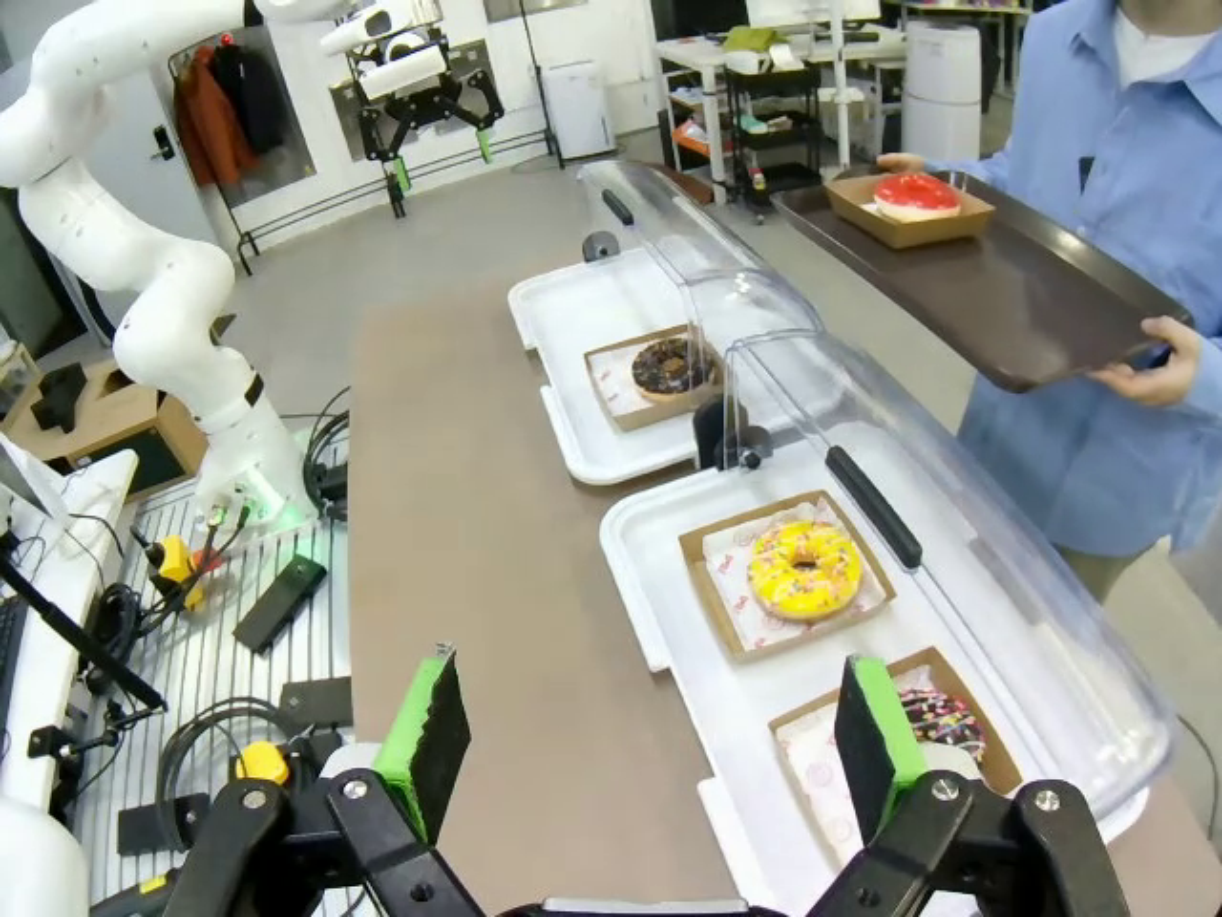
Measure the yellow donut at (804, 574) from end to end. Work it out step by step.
Real span ~ 9.3 cm
Edges: (749, 572), (862, 572)
Span in pixels = 862 - 749 = 113 px
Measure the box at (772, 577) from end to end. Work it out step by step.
Real span ~ 14.6 cm
Edges: (701, 603), (865, 544)
Span in pixels = sqrt((865 - 701)**2 + (603 - 544)**2) = 174 px
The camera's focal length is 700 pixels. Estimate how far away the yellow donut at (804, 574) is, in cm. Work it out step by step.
Depth = focal length * real span / span in pixels = 700 * 9.3 / 113 = 57.6 cm
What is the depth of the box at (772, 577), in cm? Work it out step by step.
Depth = focal length * real span / span in pixels = 700 * 14.6 / 174 = 58.7 cm
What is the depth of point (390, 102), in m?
0.595
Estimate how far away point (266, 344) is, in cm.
290.9
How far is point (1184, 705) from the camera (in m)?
1.126
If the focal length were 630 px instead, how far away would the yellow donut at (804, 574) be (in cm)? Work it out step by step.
Depth = focal length * real span / span in pixels = 630 * 9.3 / 113 = 51.8 cm
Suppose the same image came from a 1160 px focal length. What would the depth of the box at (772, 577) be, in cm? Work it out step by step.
Depth = focal length * real span / span in pixels = 1160 * 14.6 / 174 = 97.3 cm
